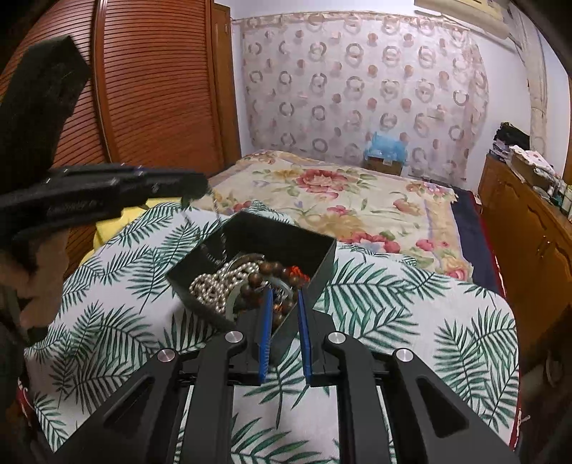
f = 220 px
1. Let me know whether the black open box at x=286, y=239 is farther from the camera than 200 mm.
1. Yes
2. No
1.
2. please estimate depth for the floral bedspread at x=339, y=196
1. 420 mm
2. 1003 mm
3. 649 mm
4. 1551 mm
2.
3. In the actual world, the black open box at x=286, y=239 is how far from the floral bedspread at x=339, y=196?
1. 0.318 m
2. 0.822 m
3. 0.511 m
2.
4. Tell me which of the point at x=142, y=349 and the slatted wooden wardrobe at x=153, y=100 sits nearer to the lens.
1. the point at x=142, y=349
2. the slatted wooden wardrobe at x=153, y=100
1.
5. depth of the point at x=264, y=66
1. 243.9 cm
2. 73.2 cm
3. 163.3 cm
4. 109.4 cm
3.
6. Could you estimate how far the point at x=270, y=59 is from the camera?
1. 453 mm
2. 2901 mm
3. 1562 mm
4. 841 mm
3.
